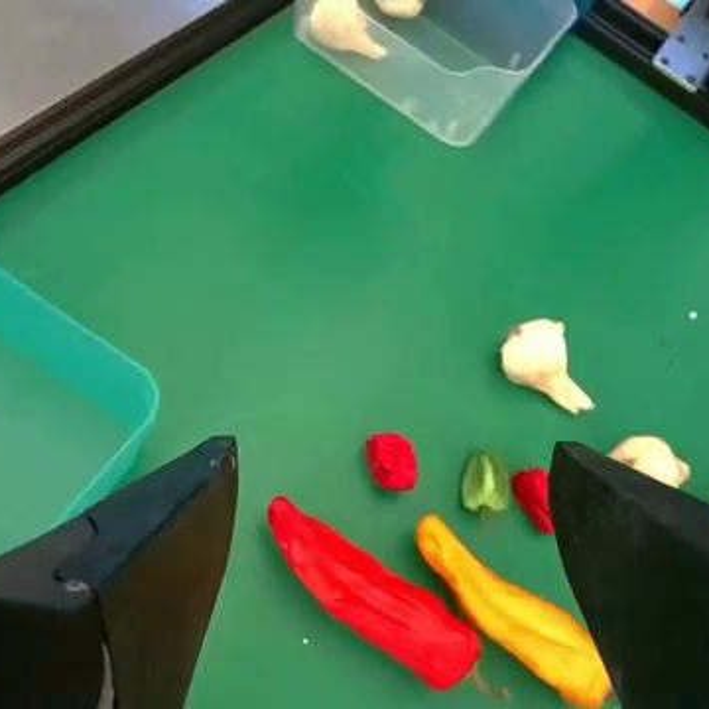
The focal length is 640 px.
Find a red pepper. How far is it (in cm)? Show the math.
Pixel: (390, 611)
Edge pixels: (268, 522), (472, 670)
Apparent size = √((472 - 268)² + (670 - 522)²) = 252 px
Actual size ≈ 11.9 cm
Depth = focal length × actual size / apparent size = 640 × 11.9 / 252 = 30.2 cm
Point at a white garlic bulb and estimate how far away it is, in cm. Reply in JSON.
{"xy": [343, 40], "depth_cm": 49.2}
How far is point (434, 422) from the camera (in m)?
0.387
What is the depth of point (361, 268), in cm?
42.6
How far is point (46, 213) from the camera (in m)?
0.382
